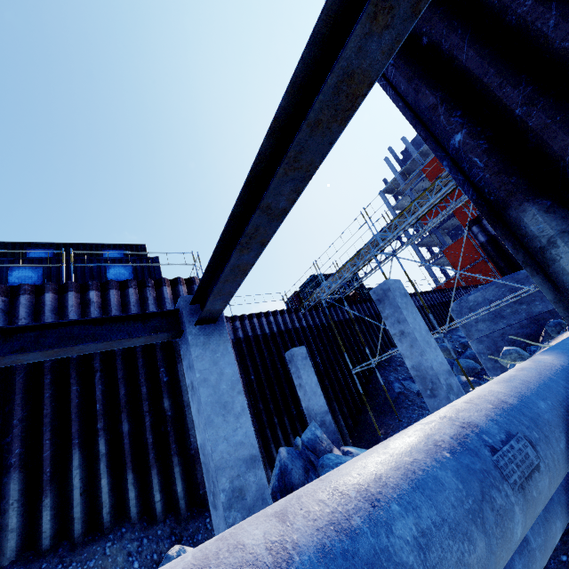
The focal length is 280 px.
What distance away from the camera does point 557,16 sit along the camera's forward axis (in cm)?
250

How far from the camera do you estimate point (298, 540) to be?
1.00m

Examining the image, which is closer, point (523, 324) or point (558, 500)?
point (558, 500)

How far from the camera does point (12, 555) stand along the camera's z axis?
5293 millimetres

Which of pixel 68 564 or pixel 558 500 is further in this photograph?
pixel 68 564

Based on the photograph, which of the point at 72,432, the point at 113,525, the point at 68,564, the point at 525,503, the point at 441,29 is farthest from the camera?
the point at 72,432

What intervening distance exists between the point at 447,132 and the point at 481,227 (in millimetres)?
12931

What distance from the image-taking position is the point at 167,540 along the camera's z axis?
6051 millimetres

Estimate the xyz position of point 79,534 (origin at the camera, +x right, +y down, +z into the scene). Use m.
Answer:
(-4.17, 5.10, 5.79)

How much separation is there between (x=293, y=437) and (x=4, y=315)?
1129cm

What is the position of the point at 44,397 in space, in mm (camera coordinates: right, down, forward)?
(-5600, 2640, 6625)

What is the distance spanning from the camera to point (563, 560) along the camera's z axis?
8.95 ft

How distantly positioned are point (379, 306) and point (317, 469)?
4034 mm

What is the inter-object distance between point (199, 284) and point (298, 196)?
6.97 feet

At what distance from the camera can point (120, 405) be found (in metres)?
7.21

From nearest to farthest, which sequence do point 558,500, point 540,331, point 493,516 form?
point 493,516 → point 558,500 → point 540,331

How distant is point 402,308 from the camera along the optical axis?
687cm

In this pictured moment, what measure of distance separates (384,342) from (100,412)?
16.4 metres

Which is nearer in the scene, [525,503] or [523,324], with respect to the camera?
[525,503]

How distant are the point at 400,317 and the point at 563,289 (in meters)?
4.28

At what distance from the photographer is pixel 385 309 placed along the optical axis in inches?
284

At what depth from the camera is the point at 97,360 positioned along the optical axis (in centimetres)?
748

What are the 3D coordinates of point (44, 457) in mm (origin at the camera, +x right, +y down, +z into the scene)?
(-5165, 3728, 6133)
